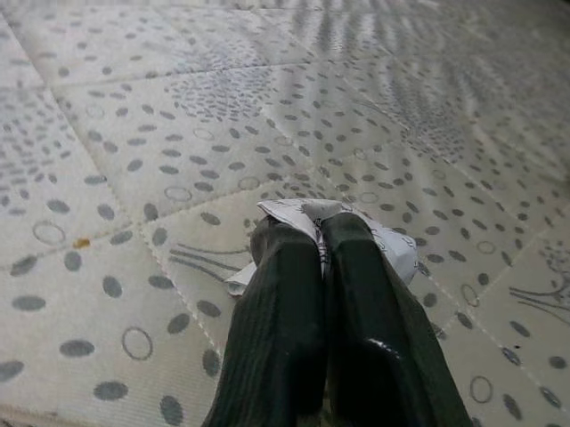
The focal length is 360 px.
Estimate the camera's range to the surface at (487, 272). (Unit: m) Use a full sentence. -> In this image, the depth of the surface at (487, 272) is roughly 0.183m.
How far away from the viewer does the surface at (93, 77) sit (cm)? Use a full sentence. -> The surface at (93, 77) has a depth from the camera of 20.4cm.
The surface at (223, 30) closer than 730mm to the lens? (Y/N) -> Y
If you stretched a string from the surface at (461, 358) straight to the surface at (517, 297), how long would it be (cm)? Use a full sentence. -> A string stretched from the surface at (461, 358) to the surface at (517, 297) would measure 5.7cm.
